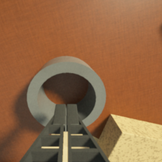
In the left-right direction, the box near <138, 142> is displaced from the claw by 11.2 cm right.
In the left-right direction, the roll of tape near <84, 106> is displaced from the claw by 2.8 cm right.
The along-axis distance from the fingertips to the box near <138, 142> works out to 4.0 cm.
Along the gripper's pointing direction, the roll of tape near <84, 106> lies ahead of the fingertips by 6.1 cm.
